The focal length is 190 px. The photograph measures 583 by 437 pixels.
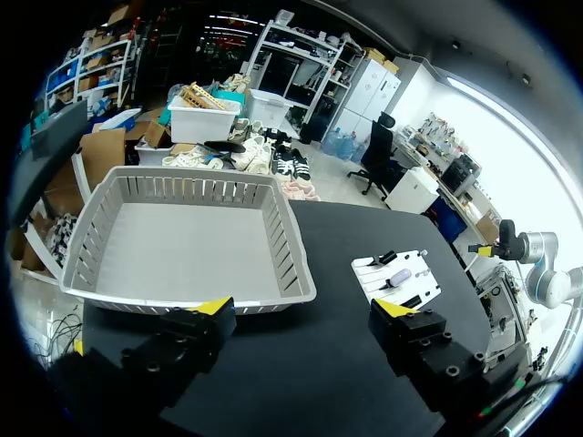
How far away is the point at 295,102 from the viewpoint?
256.1cm

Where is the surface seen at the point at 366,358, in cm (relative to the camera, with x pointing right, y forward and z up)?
(10.3, 25.6, -21.5)

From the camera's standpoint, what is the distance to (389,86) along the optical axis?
249.7 cm

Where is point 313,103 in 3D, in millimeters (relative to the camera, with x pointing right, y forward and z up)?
(144, 2634, 2042)

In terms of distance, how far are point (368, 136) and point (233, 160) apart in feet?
10.738

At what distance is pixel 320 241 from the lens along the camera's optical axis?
403mm

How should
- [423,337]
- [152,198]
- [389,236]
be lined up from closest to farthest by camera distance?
[423,337] < [152,198] < [389,236]

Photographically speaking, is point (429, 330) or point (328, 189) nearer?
point (429, 330)

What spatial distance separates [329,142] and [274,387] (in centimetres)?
311.1

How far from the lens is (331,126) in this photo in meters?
2.966

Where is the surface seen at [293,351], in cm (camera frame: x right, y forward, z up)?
(-1.6, 23.0, -17.2)

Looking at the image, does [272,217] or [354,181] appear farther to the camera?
[354,181]

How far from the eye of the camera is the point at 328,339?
0.860 feet

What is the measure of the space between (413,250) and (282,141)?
996mm

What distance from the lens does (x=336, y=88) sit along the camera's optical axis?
2640mm

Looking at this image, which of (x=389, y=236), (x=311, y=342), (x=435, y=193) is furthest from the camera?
(x=435, y=193)

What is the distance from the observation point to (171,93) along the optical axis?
36.33 inches

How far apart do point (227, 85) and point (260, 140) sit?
0.633m

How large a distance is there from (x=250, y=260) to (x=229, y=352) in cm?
15.5

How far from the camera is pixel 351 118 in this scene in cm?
289.4

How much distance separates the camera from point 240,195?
1.166 ft

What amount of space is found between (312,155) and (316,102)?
0.960 metres

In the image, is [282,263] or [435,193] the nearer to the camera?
[282,263]
